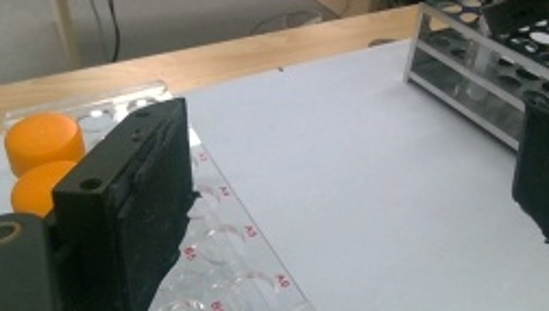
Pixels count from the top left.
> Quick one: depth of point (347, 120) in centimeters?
36.2
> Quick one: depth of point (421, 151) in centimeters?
33.7
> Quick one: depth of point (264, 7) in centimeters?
214.5
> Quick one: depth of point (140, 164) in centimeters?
7.9
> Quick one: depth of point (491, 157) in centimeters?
33.4
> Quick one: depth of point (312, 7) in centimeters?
215.9
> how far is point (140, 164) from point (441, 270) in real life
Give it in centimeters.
22.2
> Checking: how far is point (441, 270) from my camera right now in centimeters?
25.9
